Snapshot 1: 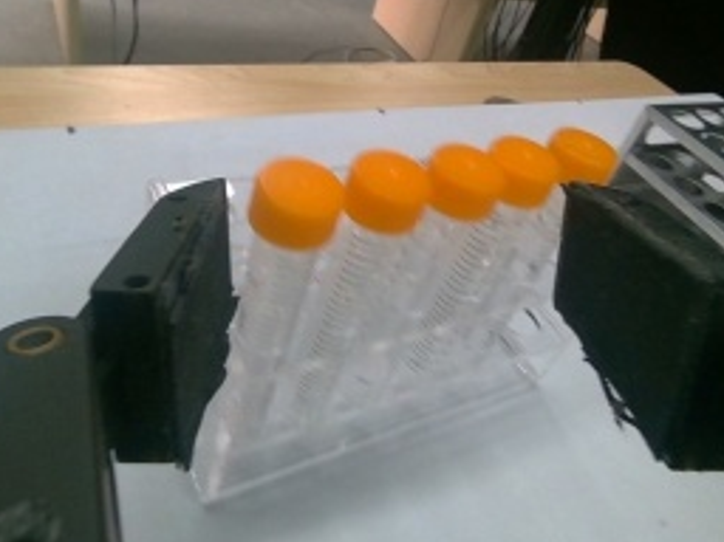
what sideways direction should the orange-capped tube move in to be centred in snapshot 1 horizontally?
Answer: Left
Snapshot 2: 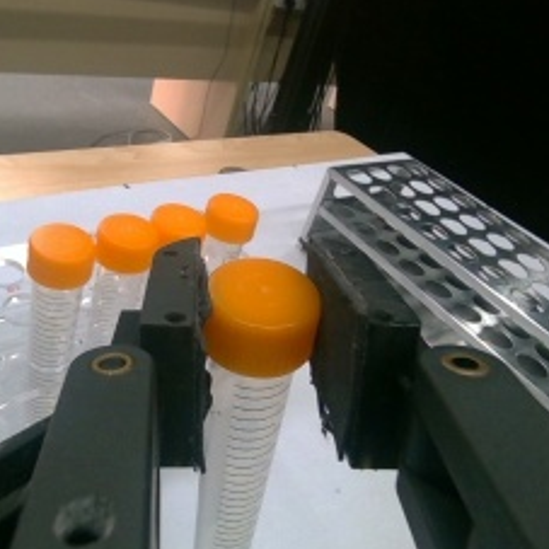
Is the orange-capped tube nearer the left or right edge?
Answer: Left
